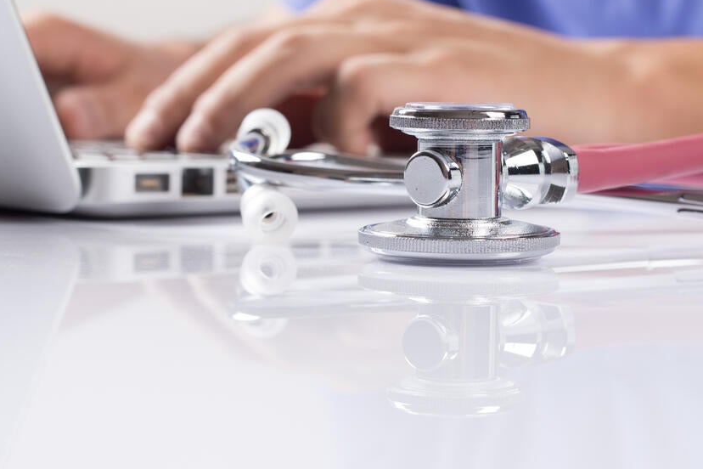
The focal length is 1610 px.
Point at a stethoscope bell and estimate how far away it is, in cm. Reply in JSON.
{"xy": [458, 190], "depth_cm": 37.0}
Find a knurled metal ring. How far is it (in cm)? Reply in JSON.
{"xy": [460, 117], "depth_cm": 36.0}
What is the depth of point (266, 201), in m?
0.405
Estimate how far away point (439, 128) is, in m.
0.360
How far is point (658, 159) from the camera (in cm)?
40.0
